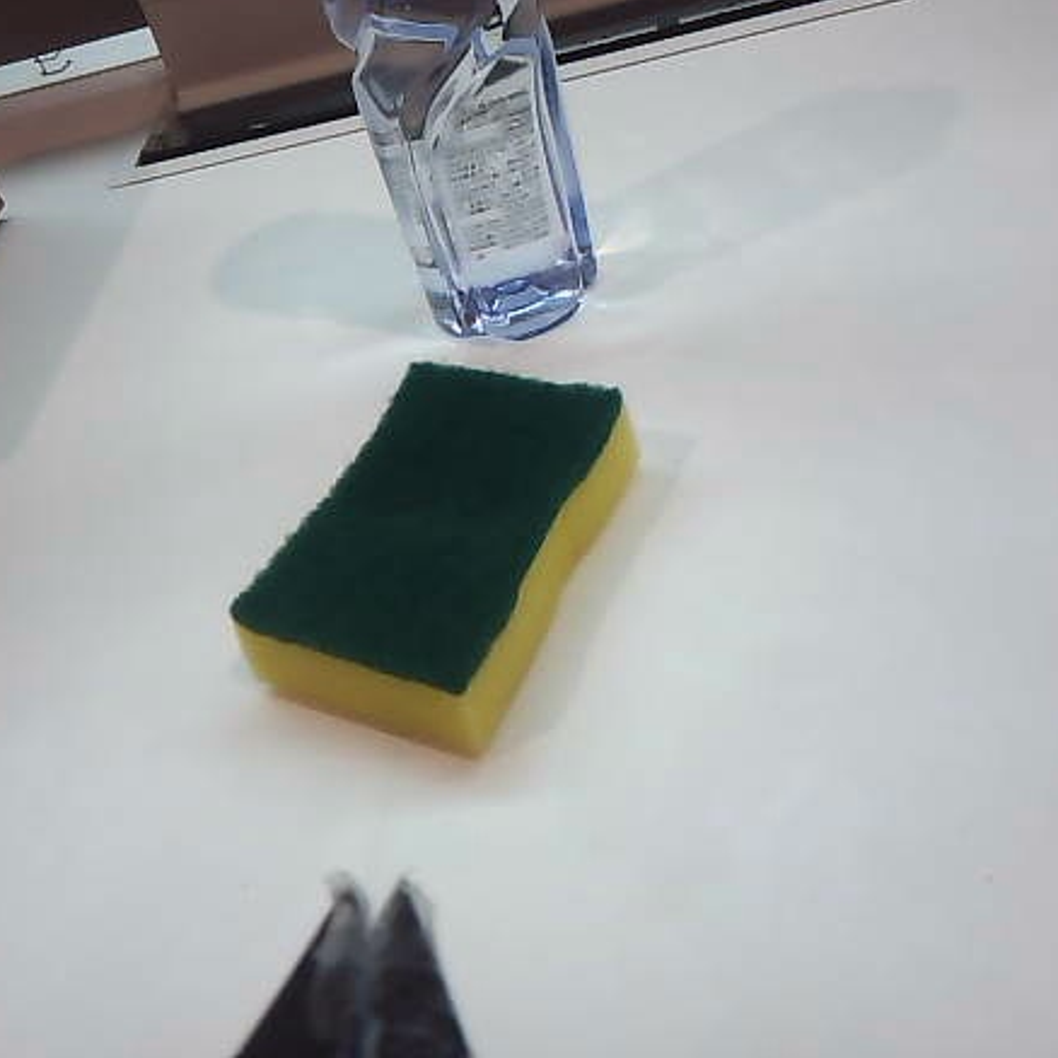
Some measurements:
Set the gripper width for the sponge: how wide is it (m)? Digits only.
Answer: 0.068
length the sponge please
Use m. Digits only.
Answer: 0.106
